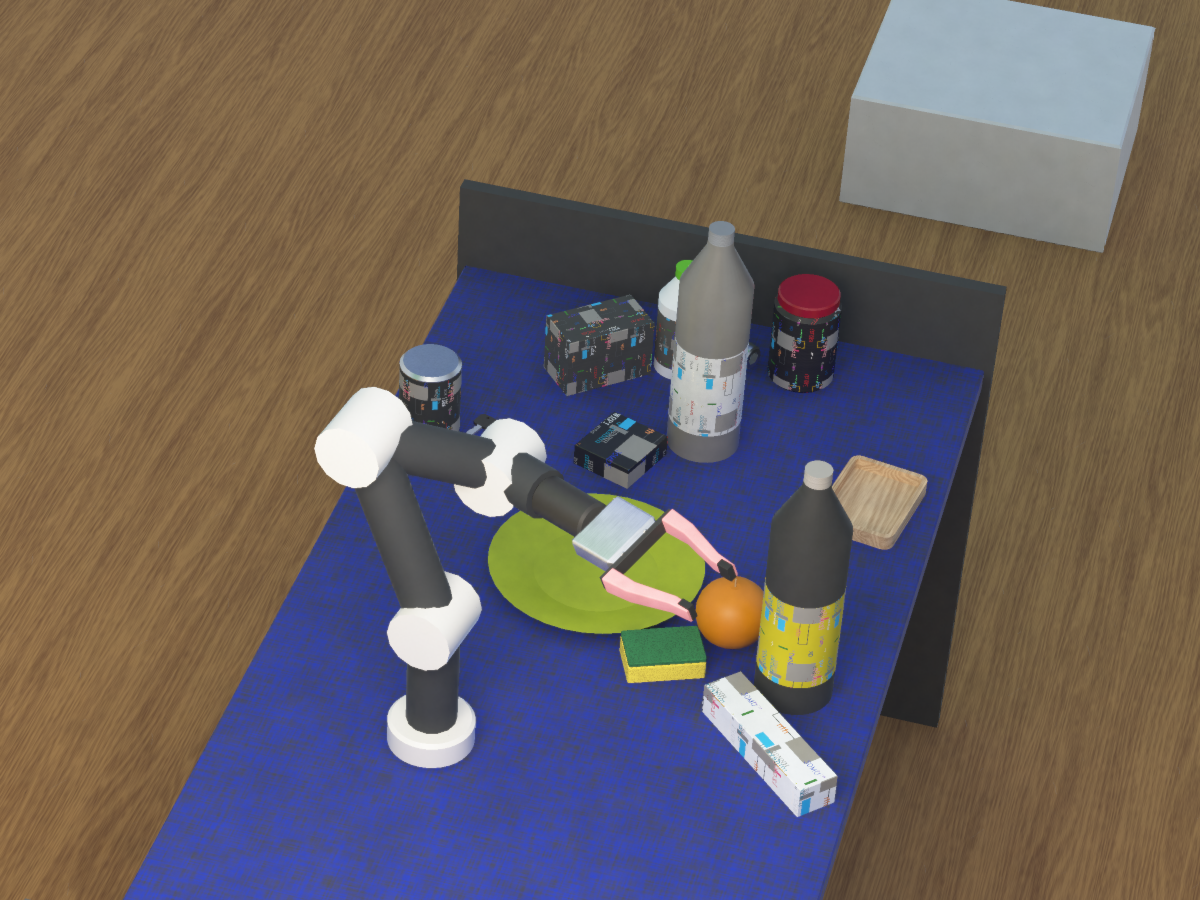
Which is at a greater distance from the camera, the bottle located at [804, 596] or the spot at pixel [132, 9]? the spot at pixel [132, 9]
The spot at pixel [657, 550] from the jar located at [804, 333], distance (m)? 0.38 m
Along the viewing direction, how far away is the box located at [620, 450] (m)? 4.08 m
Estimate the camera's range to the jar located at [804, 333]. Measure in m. 4.17 m
